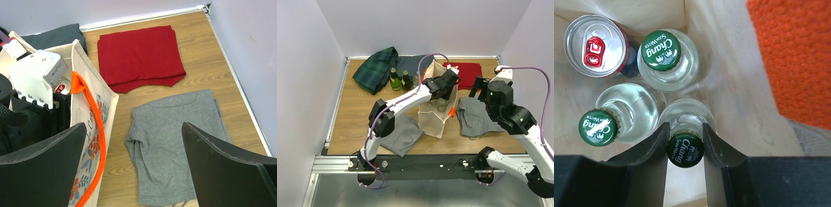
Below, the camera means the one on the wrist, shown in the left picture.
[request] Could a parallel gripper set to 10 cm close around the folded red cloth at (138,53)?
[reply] no
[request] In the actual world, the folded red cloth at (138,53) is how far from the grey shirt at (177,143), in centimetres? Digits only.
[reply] 31.8
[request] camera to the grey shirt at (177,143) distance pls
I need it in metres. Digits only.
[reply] 0.432
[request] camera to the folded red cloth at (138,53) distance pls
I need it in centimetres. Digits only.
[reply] 56.9
